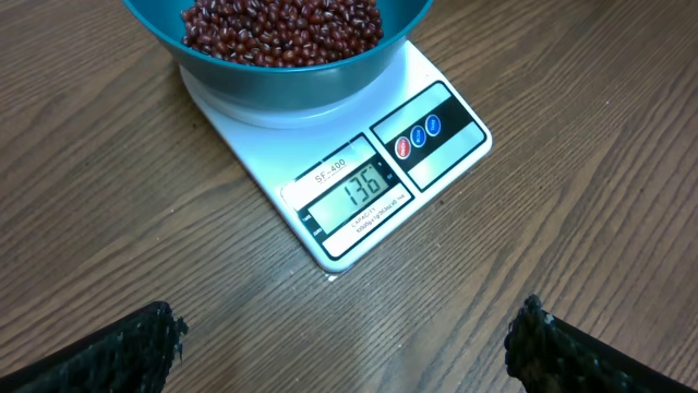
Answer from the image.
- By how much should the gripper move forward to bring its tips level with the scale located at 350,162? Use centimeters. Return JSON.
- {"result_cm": 14.5}
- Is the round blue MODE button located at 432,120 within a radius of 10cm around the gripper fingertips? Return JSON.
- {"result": false}
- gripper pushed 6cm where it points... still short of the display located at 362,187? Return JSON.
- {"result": true}
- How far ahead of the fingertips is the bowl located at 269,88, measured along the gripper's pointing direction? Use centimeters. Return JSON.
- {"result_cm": 10.4}
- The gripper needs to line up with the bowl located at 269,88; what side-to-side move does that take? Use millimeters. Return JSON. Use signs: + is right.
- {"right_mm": -38}
